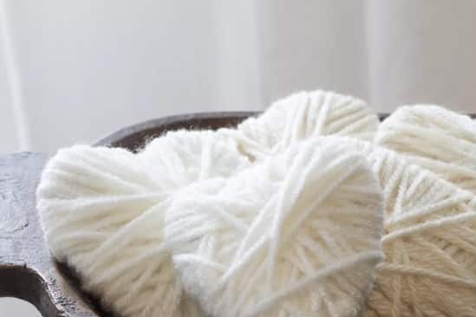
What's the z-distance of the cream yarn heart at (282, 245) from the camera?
73 cm
